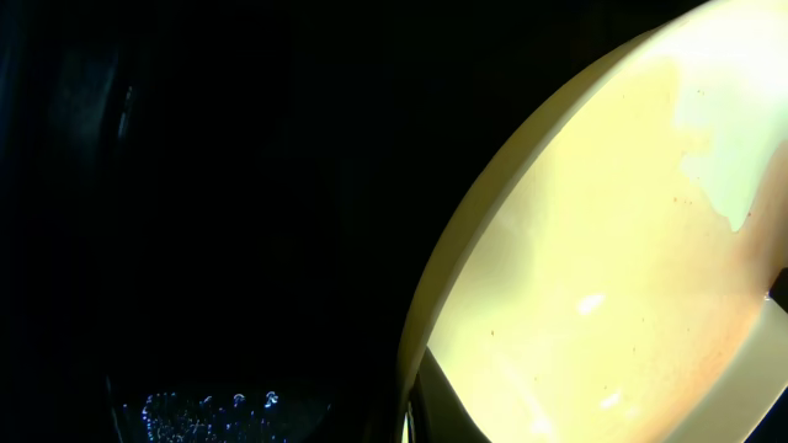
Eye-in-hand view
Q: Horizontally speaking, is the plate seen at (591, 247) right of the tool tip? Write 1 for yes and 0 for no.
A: 1
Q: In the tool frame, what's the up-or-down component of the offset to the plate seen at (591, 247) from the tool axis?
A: Up by 1.6cm.
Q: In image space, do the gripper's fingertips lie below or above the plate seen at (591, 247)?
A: Below.
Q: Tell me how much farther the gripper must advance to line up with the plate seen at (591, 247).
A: 2.8cm.
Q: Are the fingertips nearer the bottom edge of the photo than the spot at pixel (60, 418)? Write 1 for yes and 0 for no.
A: 0.
